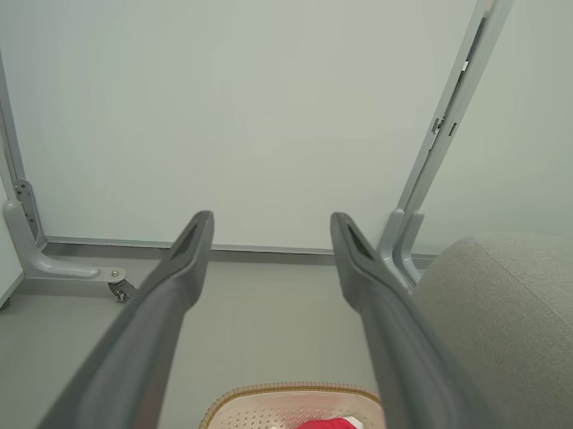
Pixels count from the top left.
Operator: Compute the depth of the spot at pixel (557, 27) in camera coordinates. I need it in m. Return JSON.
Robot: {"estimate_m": 0.672}
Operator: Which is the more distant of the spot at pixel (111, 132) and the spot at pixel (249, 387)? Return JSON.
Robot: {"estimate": "spot at pixel (111, 132)"}
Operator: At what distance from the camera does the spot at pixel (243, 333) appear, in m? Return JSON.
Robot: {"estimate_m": 0.675}
